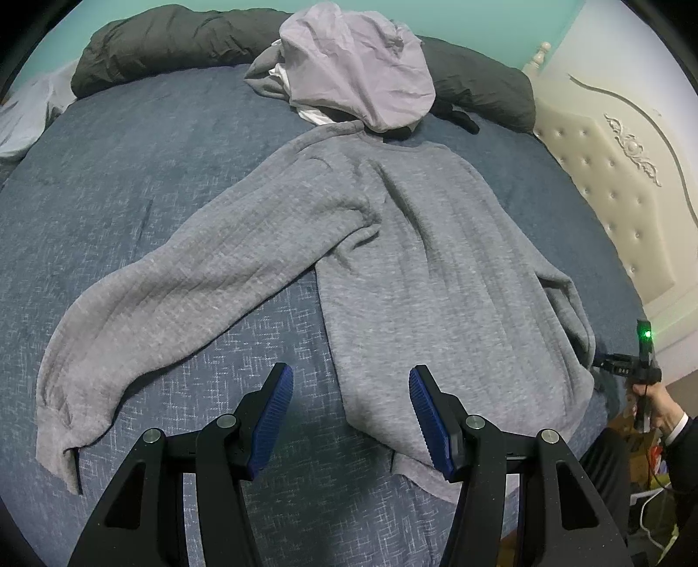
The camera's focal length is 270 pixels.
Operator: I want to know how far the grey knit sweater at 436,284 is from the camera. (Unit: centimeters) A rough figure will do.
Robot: about 33 cm
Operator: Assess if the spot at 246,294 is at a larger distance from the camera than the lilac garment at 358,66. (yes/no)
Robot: no
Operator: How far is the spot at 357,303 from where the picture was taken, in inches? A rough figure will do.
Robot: about 11 in
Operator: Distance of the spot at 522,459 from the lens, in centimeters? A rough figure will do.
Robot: about 6 cm
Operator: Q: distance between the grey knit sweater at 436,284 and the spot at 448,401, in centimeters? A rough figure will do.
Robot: about 26 cm
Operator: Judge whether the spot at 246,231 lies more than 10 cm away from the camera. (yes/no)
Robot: yes
